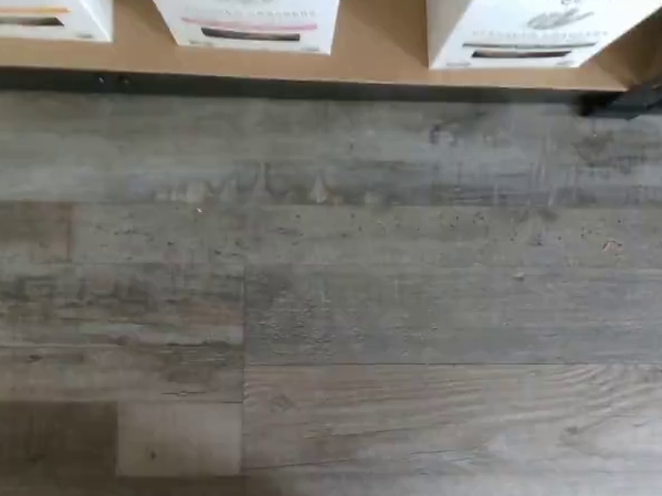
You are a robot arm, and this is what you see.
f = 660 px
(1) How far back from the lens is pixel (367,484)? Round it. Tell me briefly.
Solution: About 58 centimeters from the camera.
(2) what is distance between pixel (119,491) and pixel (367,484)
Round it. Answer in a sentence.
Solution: They're about 21 centimeters apart.
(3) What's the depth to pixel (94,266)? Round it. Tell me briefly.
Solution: Somewhere near 58 centimeters.
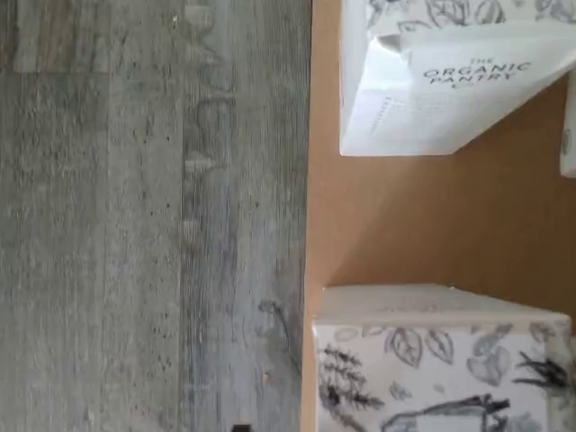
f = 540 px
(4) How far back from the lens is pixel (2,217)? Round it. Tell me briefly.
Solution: About 40 centimeters from the camera.
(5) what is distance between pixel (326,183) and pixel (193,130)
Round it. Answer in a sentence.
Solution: They're about 13 centimeters apart.
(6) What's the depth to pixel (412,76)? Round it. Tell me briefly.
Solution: Somewhere near 16 centimeters.
